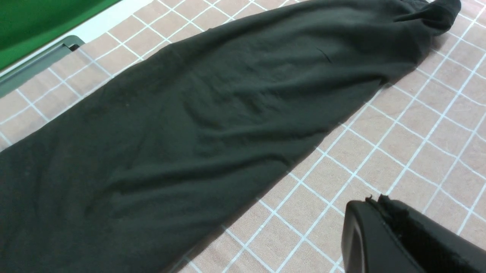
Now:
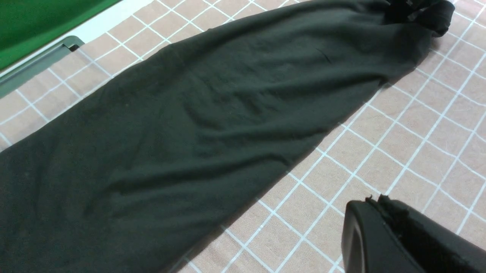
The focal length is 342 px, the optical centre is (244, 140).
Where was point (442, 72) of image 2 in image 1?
[443, 72]
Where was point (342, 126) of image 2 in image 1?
[343, 126]
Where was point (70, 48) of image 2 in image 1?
[70, 48]
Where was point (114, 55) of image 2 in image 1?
[114, 55]
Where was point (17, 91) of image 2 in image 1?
[17, 91]
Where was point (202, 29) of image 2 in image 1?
[202, 29]
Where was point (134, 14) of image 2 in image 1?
[134, 14]
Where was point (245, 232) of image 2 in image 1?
[246, 232]
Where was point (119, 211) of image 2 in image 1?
[120, 211]
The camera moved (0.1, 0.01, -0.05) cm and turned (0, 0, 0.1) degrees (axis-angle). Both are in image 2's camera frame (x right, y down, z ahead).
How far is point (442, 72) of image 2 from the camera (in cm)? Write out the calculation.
Same point in image 1: (443, 72)
Lens distortion: small
Corrected for the turn = (443, 72) rotated by (0, 0, -0.1) degrees = (443, 72)
Parallax in x = 443 − 442 = 1 px, too small to triangulate
Estimated depth ≈ 47.5 cm
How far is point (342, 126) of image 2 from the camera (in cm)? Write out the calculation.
Same point in image 1: (343, 126)
Lens distortion: small
Corrected for the turn = (343, 126) rotated by (0, 0, -0.1) degrees = (343, 126)
Parallax in x = 343 − 342 = 1 px, too small to triangulate
Estimated depth ≈ 43.0 cm
